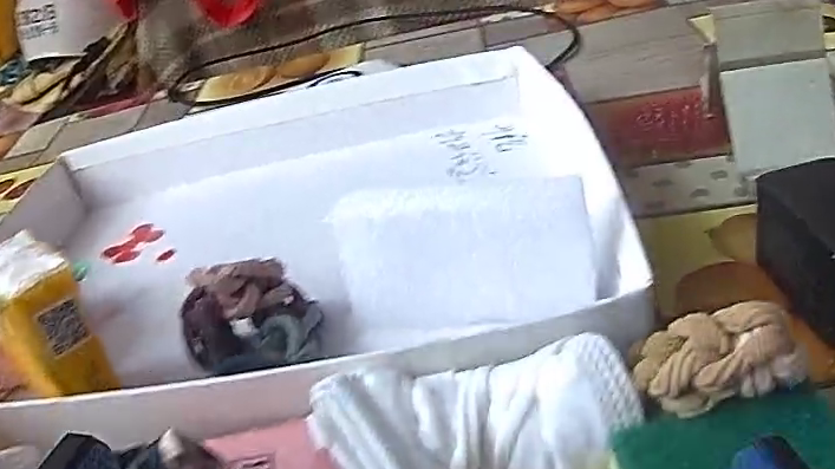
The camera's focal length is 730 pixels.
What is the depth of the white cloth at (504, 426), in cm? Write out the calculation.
Physical size ~ 7.6 cm
Edge pixels: (337, 464), (638, 396)
Size in the image = sqrt((638 - 337)**2 + (464 - 396)**2) = 309 px
Depth = focal length * physical size / size in the image = 730 * 7.6 / 309 = 18.0 cm
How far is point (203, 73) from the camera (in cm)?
79.0
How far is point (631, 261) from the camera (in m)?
0.223
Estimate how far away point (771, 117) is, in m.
0.307
